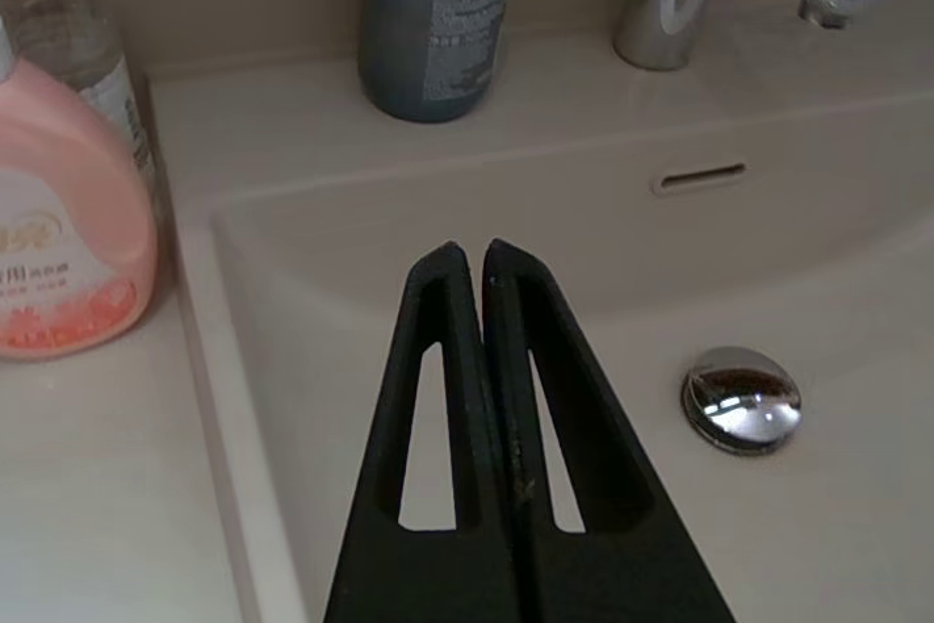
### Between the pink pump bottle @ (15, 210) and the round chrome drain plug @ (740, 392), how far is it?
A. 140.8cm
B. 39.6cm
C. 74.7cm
B

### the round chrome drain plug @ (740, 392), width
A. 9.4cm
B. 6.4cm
B

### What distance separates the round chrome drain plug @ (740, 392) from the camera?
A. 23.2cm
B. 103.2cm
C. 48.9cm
C

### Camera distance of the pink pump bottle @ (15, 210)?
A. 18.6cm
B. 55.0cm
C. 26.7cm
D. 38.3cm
D

